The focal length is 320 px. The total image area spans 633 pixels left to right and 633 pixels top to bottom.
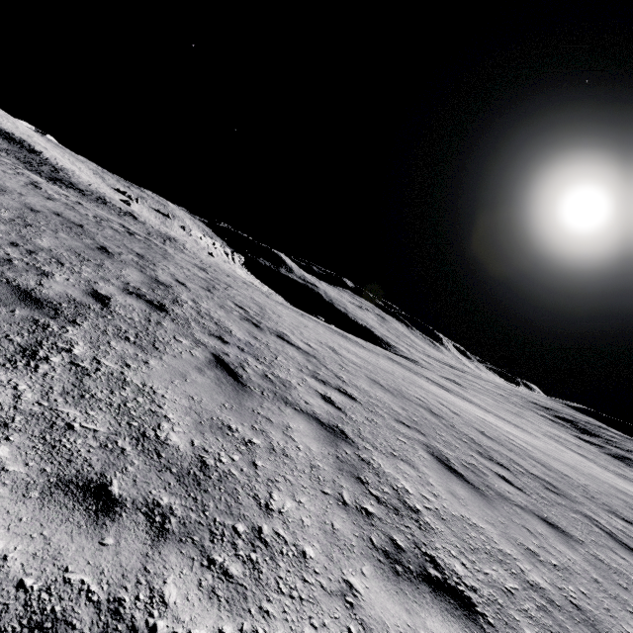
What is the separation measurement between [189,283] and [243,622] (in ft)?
29.7

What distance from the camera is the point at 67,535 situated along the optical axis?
5.36ft

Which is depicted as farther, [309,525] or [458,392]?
[458,392]

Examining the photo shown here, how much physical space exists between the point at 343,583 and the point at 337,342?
1302 cm

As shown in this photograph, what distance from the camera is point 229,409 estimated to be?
3.66m

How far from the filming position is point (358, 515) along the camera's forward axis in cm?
297

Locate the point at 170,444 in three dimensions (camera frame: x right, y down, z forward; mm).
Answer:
(-1223, 1073, 2652)

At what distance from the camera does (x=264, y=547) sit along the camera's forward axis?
216cm

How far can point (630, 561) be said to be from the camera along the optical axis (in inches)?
213

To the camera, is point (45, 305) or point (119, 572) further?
point (45, 305)

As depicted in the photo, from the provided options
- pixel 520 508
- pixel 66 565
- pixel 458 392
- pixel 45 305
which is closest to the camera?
pixel 66 565

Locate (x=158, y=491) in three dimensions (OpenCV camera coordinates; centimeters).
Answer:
(-108, 120, 217)

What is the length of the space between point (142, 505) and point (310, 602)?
3.93 ft

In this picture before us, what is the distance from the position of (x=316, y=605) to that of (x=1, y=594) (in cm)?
157

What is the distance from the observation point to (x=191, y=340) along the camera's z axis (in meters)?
5.13

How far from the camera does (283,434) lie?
3.72m

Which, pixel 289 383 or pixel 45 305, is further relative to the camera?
pixel 289 383

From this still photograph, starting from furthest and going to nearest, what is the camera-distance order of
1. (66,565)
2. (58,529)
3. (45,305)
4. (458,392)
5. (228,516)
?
1. (458,392)
2. (45,305)
3. (228,516)
4. (58,529)
5. (66,565)

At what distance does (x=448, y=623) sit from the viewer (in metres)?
2.29

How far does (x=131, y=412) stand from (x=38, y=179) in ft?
64.7

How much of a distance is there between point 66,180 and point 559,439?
108 meters

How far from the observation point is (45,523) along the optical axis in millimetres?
1640

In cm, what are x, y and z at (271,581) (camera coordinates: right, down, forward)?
(-28, 162, 194)
